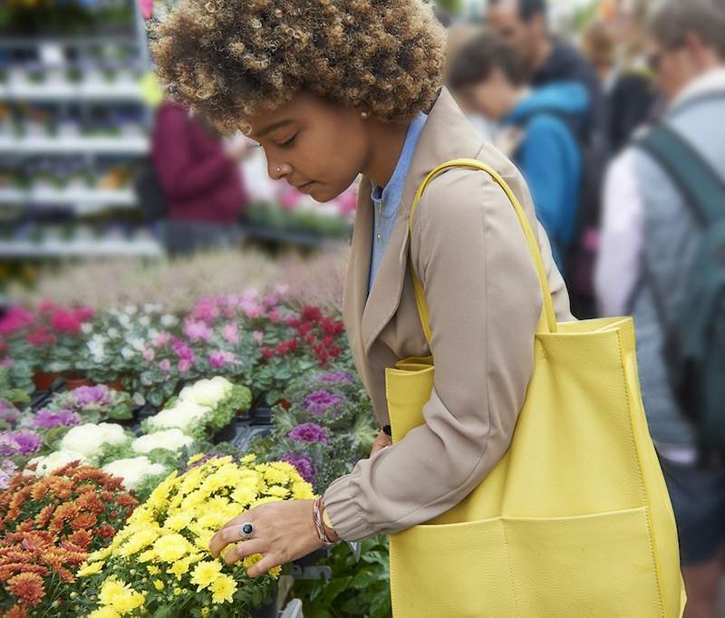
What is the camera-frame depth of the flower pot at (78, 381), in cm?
262.5
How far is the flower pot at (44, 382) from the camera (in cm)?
271.5
